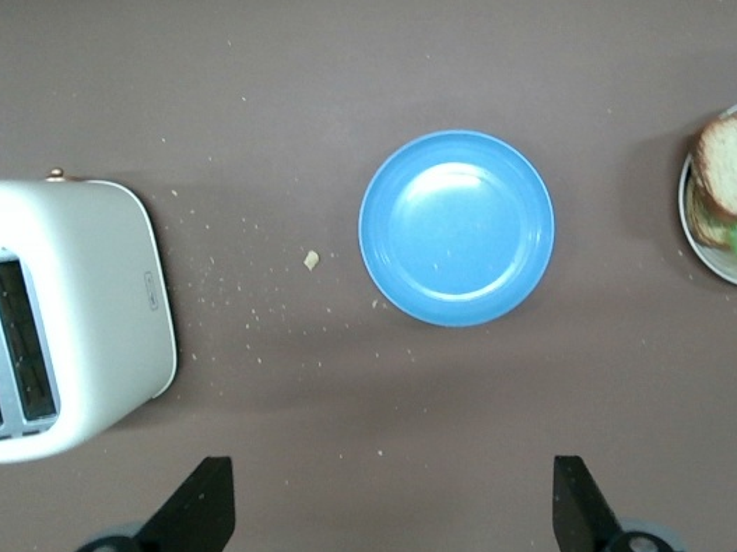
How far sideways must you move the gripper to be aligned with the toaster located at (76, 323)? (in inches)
10.5in left

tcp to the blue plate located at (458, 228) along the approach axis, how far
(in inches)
roughly 16.1in

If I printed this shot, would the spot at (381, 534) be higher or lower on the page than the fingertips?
lower

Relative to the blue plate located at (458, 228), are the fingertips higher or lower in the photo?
lower

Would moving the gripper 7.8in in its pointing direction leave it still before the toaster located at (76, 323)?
yes

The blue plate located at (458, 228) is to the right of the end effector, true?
yes

